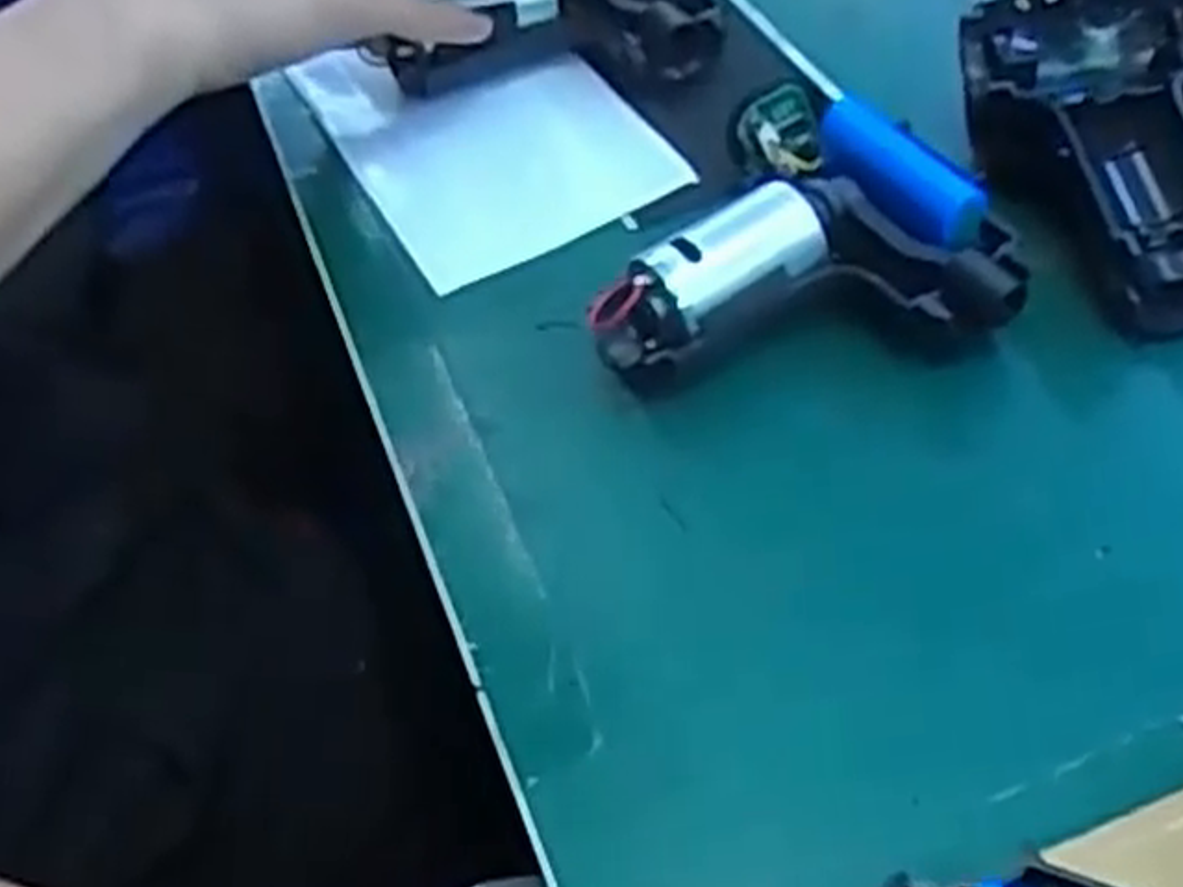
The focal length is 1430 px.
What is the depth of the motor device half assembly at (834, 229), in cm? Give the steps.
Edge pixels: (586, 314), (1014, 243)
Real span ≈ 15.0 cm
Apparent span = √((1014 - 586)² + (314 - 243)²) = 434 px
Depth = focal length · real span / apparent span = 1430 · 15.0 / 434 = 49.4 cm
